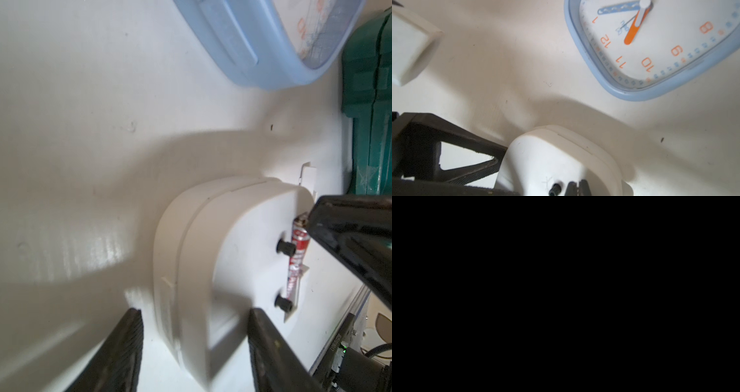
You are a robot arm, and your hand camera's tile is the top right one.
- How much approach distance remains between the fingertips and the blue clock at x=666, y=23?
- The blue clock at x=666, y=23: 4.0 centimeters.
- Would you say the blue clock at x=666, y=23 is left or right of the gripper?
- I'm going with right.
